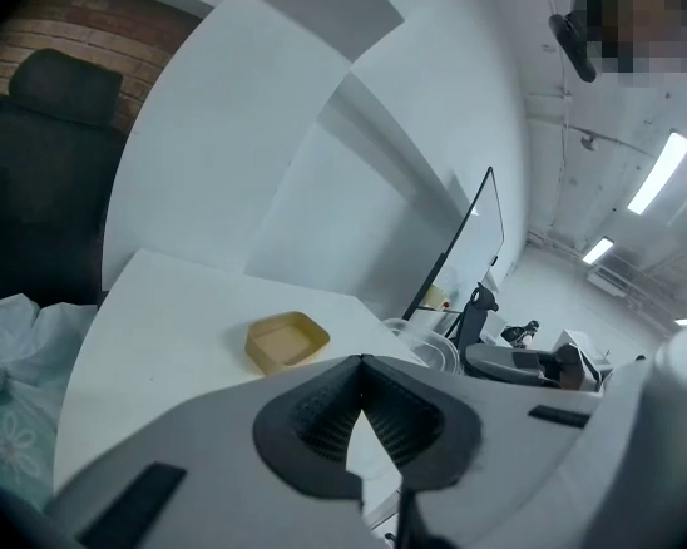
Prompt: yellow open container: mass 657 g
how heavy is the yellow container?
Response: 657 g

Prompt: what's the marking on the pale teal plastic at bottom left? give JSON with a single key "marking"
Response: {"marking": "white flower outline"}

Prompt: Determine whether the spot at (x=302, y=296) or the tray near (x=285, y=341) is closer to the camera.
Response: the tray near (x=285, y=341)

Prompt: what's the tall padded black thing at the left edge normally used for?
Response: It looks like an office chair, so it's for sitting on.

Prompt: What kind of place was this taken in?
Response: It looks like an indoor workspace or lab with white walls and strip lights on the ceiling.

